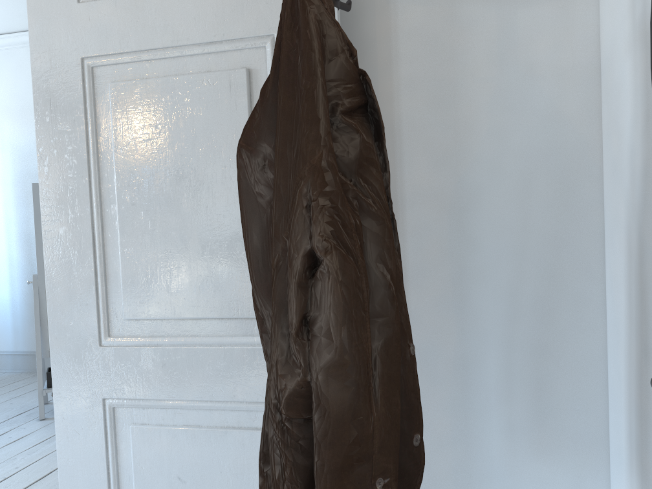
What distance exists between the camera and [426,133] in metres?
1.14

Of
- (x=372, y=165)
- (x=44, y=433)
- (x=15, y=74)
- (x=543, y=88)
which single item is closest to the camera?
(x=372, y=165)

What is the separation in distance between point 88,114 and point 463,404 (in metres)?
0.97

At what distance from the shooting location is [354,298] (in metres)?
0.67

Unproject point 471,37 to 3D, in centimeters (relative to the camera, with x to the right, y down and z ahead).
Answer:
(28, -40, 111)

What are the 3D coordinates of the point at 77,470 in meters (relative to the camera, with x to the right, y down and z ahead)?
(-0.54, 0.49, 1.24)

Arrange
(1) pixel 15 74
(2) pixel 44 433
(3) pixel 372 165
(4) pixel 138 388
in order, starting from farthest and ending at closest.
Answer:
(1) pixel 15 74
(2) pixel 44 433
(4) pixel 138 388
(3) pixel 372 165

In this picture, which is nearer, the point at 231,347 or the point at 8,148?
the point at 231,347

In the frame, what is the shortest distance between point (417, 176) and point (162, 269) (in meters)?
0.55

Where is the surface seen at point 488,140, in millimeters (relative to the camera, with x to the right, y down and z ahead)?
(313, -201, 1111)

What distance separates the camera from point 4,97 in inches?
191

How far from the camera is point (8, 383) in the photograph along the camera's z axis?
453 cm

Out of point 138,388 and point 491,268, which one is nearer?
point 491,268

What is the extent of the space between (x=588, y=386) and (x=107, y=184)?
1046mm

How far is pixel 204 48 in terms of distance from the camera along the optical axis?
1.14 metres

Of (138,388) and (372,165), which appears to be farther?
(138,388)

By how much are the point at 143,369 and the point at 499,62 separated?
3.09ft

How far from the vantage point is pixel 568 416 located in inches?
43.2

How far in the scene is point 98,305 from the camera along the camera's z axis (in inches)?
47.9

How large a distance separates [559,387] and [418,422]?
1.52 feet

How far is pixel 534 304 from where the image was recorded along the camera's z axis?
1.10 m

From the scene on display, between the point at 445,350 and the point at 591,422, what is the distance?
0.30 m

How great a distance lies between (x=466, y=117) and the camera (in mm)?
1119
